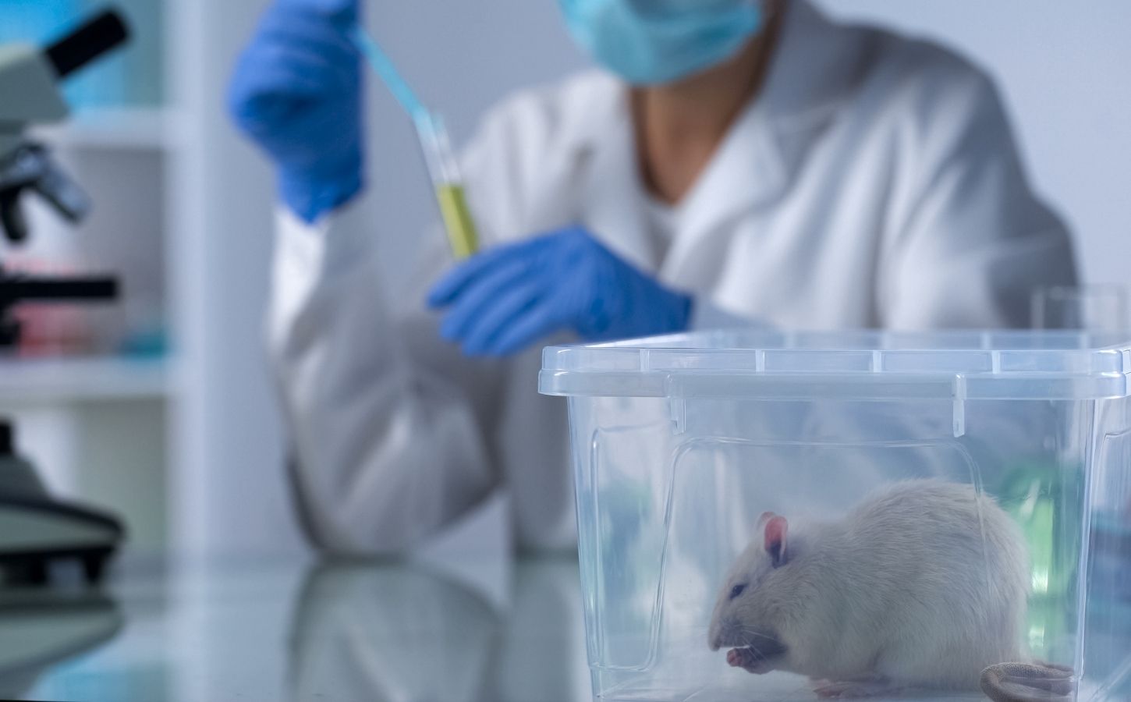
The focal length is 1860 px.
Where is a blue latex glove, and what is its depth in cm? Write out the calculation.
Pixel: (552, 296)
Opposite edges: (427, 299), (688, 296)
Size in the image = √((688 − 427)² + (299 − 296)²) = 261 px
Physical size ≈ 19.0 cm
Depth = focal length × physical size / size in the image = 1860 × 19.0 / 261 = 135.4 cm
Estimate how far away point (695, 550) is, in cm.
91.5
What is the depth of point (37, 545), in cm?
132.3
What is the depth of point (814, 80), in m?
1.569
